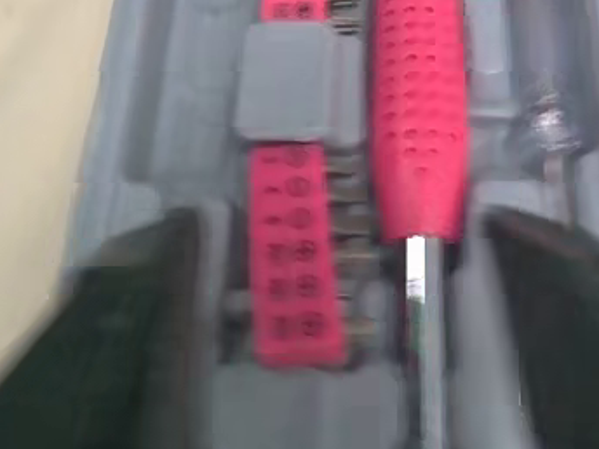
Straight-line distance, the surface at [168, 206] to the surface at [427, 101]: 6.3 cm.
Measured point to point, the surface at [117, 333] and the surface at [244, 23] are 12.5 cm apart.
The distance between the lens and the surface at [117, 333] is 6.7 cm.
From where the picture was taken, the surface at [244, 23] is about 17.5 cm away.
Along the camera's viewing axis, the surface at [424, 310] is 13.7 cm out.
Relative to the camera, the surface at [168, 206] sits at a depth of 15.7 cm.
